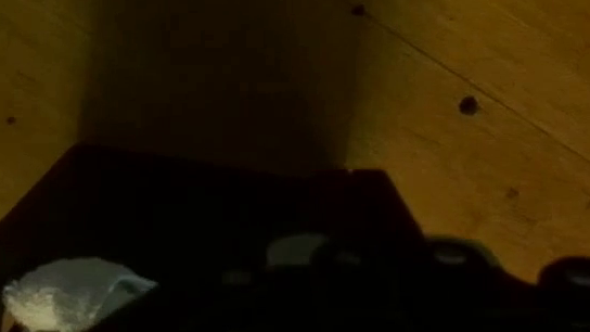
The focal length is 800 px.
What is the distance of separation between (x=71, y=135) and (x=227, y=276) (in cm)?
28.8

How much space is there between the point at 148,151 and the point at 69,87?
50 millimetres

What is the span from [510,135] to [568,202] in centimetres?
4.5

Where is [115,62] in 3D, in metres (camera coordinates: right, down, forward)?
(-0.087, -0.050, 0.377)

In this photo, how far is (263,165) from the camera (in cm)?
39.4

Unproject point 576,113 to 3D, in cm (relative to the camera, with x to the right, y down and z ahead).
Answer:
(13.0, -2.5, 38.8)

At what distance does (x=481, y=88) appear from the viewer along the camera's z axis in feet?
1.259

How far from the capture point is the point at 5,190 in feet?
1.302

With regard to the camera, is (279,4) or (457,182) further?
(457,182)

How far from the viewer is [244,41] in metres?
0.375

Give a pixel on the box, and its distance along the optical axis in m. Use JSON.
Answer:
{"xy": [162, 191], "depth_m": 0.338}

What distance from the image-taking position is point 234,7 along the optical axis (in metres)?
0.370

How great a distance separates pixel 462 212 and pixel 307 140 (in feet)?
0.274

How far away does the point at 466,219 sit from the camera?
40.4cm

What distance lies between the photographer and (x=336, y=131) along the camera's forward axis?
1.277ft

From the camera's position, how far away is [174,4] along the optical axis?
1.211 feet

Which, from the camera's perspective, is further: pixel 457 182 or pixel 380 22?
pixel 457 182
